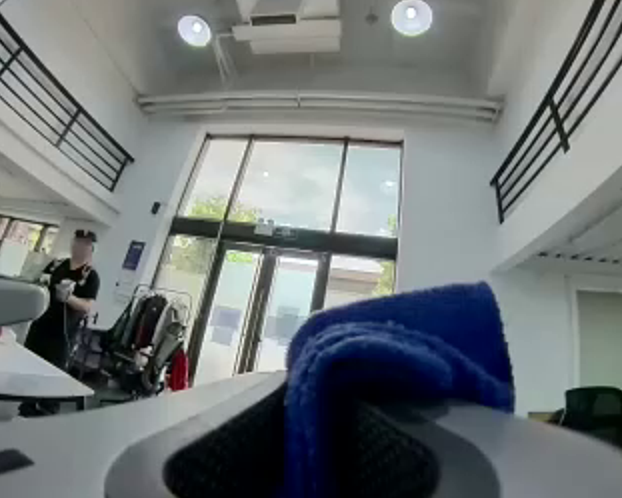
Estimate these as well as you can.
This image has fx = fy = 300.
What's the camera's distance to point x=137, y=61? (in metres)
Depth: 4.315 m.
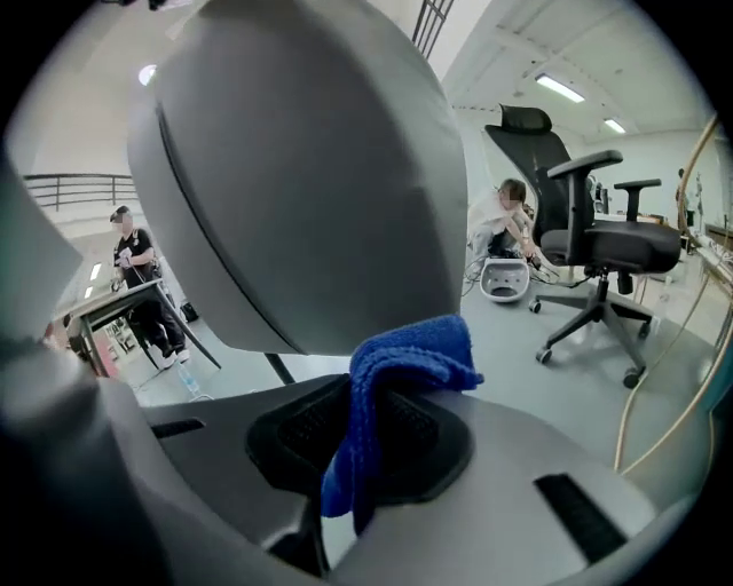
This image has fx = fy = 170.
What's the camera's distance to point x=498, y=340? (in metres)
Depth: 0.704 m.
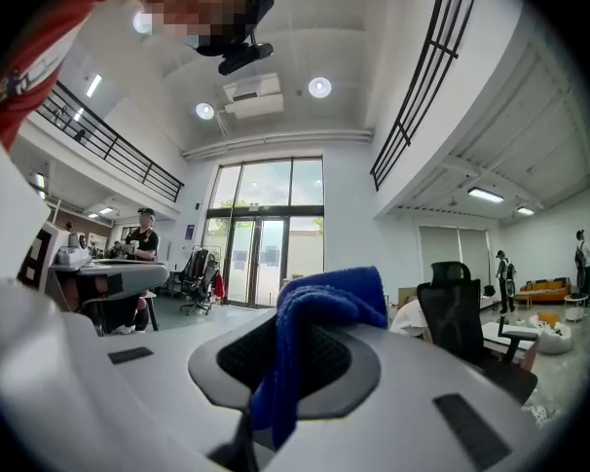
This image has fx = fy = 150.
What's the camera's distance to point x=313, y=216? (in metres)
Depth: 3.740 m.
